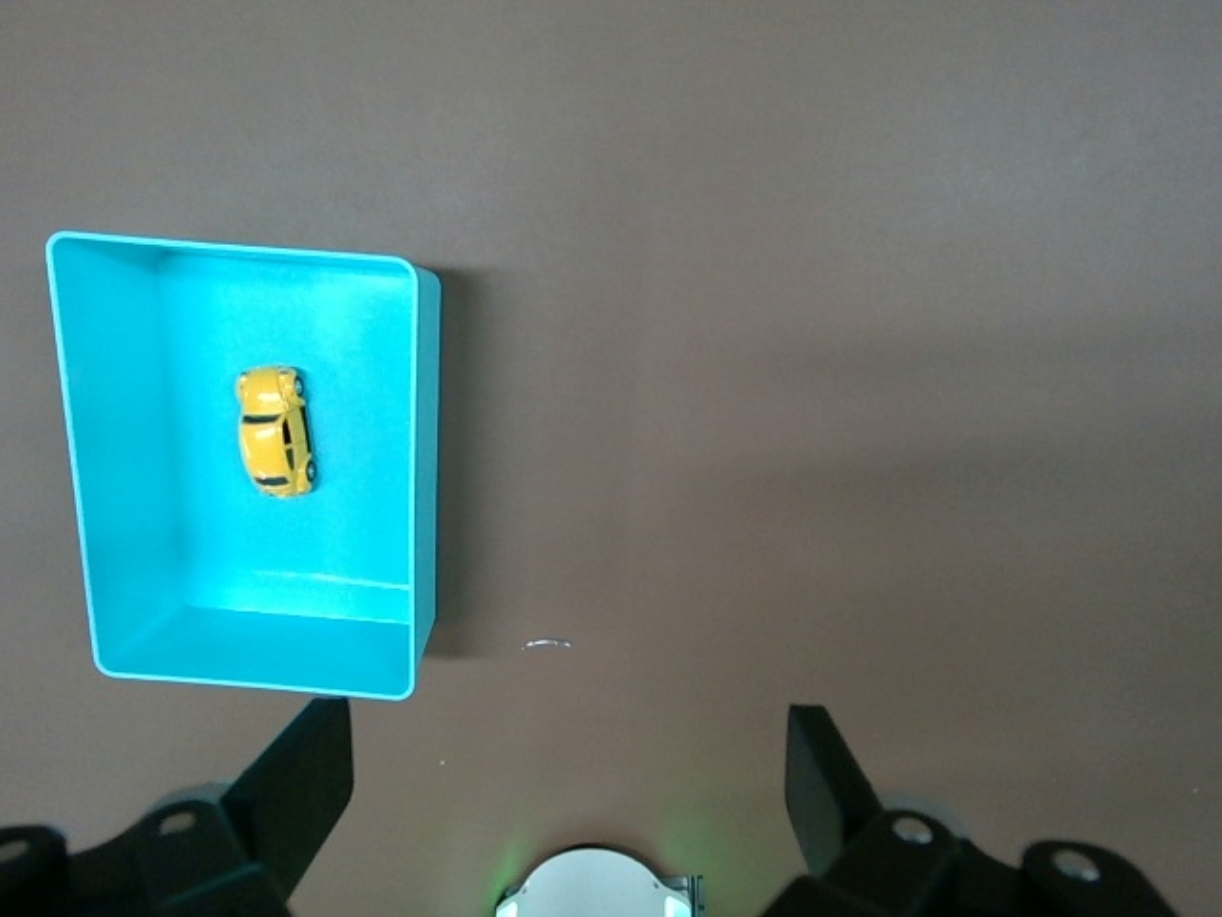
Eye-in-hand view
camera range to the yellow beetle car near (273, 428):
567 mm
